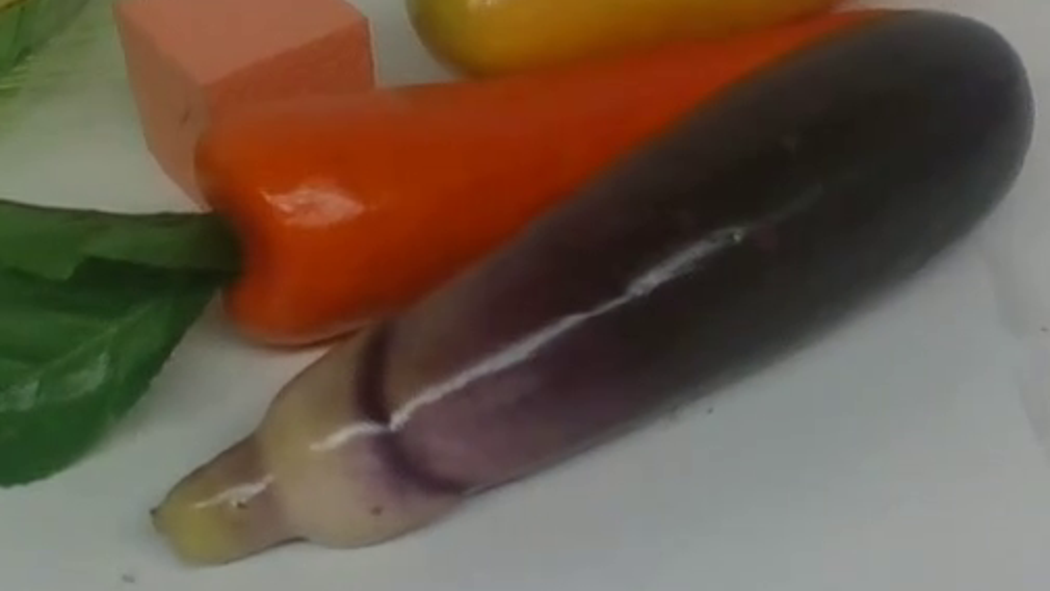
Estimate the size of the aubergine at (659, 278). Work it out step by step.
True size ~ 16.3 cm
Edge pixels: (199, 565), (1017, 57)
Size in pixels = sqrt((1017 - 199)**2 + (565 - 57)**2) = 963 px
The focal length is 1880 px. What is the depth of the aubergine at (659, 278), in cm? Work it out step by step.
Distance = focal length * true size / size in pixels = 1880 * 16.3 / 963 = 31.8 cm
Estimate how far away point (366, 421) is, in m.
0.283
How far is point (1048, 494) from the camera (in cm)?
29.5
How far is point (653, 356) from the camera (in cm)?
29.3
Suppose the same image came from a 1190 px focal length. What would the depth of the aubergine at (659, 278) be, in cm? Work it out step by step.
Distance = focal length * true size / size in pixels = 1190 * 16.3 / 963 = 20.1 cm
